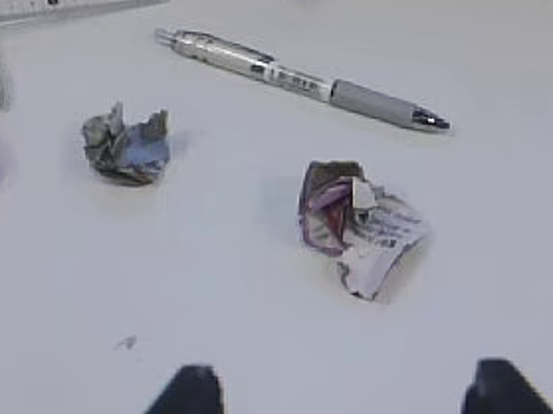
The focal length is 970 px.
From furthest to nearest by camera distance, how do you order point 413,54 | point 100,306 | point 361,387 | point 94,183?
point 413,54, point 94,183, point 100,306, point 361,387

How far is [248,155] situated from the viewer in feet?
1.422

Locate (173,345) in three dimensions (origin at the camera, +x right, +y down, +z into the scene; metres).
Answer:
(-0.039, 0.053, 0.379)

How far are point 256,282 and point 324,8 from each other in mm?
165

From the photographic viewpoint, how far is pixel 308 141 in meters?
0.436

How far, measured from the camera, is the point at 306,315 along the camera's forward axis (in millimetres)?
383

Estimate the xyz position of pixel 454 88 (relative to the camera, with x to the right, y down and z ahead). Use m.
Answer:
(0.084, -0.056, 0.452)

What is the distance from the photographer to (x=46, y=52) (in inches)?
18.88

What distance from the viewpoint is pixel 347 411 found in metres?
0.358

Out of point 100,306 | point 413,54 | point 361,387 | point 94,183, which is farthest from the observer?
point 413,54

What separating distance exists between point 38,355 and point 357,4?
0.234 m

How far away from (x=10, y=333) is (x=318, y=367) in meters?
0.120

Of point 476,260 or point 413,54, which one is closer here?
point 476,260

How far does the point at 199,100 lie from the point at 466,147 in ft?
0.413

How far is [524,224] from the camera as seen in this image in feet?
1.320

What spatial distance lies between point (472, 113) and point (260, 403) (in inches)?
6.70

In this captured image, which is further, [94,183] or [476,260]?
[94,183]

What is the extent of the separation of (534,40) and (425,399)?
20.2 cm

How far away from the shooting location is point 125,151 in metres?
0.419

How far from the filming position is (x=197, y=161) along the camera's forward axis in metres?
0.433

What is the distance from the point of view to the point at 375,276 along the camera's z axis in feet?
1.254

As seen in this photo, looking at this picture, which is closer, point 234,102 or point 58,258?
point 58,258

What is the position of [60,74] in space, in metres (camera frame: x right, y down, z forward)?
(-0.102, -0.063, 0.470)
